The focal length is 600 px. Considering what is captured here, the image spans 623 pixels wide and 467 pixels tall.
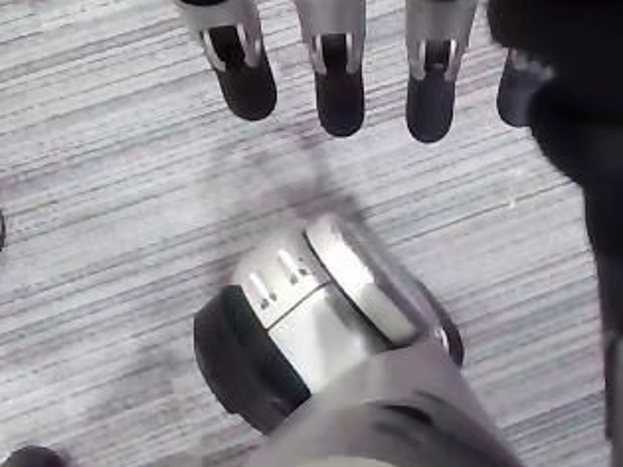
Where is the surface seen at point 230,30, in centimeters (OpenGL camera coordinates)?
(-1.9, 4.9, -15.4)

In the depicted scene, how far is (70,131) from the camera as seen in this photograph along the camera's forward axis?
0.57 m

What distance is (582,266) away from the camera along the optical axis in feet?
1.83

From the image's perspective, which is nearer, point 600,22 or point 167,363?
point 600,22

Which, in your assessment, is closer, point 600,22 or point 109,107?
point 600,22

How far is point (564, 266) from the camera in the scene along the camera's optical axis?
55.9 cm

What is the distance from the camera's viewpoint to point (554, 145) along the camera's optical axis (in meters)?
0.07

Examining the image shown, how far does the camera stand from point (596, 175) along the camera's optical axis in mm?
63

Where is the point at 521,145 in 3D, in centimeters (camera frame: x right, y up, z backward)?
(20.2, 8.5, -55.8)

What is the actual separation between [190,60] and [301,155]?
12.5 cm

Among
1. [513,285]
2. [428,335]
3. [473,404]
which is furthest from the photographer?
[513,285]

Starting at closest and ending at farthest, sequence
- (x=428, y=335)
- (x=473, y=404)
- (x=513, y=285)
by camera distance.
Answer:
(x=473, y=404) → (x=428, y=335) → (x=513, y=285)

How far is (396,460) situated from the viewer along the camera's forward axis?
0.426ft

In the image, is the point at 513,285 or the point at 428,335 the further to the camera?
the point at 513,285

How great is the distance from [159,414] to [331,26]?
494mm

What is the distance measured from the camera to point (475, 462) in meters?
0.13

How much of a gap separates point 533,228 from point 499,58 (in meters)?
0.16

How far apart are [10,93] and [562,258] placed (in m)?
0.52

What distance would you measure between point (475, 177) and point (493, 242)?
0.07 metres

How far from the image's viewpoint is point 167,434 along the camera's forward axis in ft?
1.89

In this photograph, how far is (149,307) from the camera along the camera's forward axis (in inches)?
22.60

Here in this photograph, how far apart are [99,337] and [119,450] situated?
106 millimetres

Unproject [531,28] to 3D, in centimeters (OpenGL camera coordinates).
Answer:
(2.3, 2.2, -6.2)
